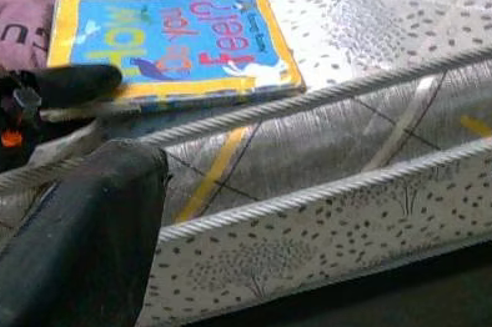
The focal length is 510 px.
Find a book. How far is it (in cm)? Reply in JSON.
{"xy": [185, 49], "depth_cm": 41.6}
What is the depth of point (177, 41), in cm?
42.5
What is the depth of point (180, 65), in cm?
39.8
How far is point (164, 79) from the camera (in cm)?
38.3
